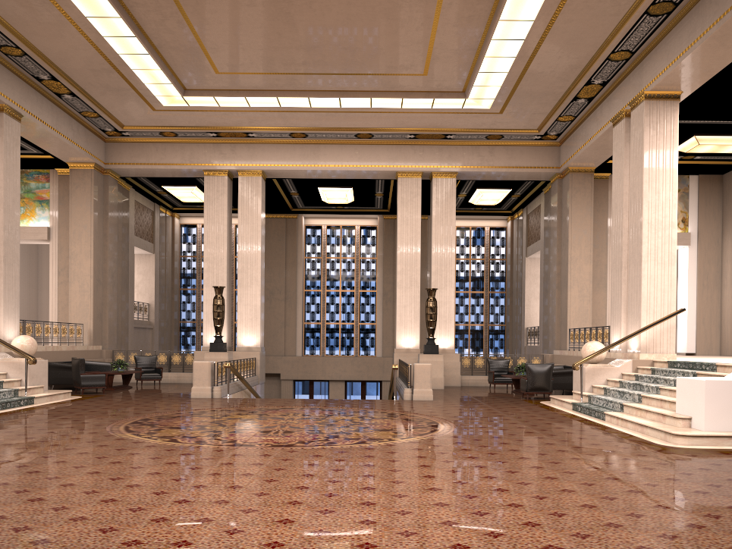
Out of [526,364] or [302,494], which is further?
[526,364]

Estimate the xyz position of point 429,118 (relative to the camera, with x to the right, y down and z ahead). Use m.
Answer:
(1.72, -4.16, 18.59)

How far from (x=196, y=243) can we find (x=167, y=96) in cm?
1107

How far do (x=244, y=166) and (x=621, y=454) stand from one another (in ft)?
50.1

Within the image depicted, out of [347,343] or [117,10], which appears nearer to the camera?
[117,10]

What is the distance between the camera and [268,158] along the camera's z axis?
66.5 ft

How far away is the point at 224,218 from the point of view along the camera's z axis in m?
20.3

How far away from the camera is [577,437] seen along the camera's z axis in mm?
8854

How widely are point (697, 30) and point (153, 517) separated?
11.8 m

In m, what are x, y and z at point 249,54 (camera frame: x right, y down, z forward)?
(-2.51, -4.70, 15.02)

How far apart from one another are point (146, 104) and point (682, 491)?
631 inches

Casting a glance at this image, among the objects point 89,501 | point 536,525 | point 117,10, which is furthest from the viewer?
point 117,10

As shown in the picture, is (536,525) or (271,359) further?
(271,359)

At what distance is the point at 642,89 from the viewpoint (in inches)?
558

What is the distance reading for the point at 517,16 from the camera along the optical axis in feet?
42.5

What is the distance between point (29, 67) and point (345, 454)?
41.3ft

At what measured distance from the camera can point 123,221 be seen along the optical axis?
2188cm

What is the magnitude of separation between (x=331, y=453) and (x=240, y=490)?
1994 millimetres

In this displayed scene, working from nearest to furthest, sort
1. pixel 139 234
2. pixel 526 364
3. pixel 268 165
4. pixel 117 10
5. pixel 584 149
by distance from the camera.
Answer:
pixel 117 10 → pixel 526 364 → pixel 584 149 → pixel 268 165 → pixel 139 234

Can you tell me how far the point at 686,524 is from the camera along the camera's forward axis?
14.7 ft

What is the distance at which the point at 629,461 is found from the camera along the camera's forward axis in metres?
7.00

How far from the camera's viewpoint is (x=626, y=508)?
4.93m

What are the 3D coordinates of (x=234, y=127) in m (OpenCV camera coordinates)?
(-3.72, -4.12, 19.44)
